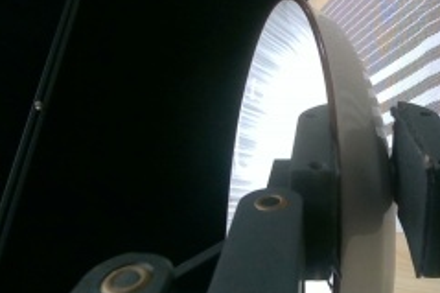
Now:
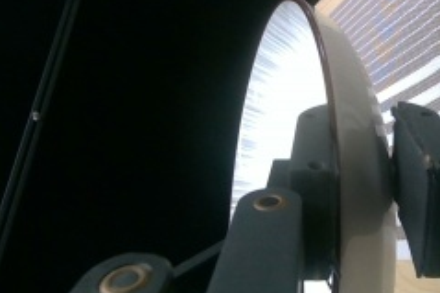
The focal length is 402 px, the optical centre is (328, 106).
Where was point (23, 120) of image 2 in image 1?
[25, 111]
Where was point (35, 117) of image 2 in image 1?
[38, 106]
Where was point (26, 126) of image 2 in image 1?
[28, 116]
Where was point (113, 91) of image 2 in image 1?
[114, 82]
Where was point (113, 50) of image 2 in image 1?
[114, 42]
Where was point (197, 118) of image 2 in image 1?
[198, 110]
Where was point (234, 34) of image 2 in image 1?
[235, 27]
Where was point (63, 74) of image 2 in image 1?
[65, 65]
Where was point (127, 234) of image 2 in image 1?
[128, 224]
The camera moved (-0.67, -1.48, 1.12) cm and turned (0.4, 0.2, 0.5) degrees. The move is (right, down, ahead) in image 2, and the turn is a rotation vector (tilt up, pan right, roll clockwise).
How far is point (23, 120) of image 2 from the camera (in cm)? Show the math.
Match in image 1: (25, 111)
Lens distortion: too large to triangulate
Estimated depth: about 114.2 cm
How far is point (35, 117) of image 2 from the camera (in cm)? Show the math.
Match in image 1: (38, 106)
Lens distortion: small
Without the rotation = (38, 106) rotated by (-0.4, -0.2, -0.5) degrees = (36, 111)
Parallax in y = 111 - 117 = -6 px, too small to triangulate
Estimated depth: about 114.7 cm
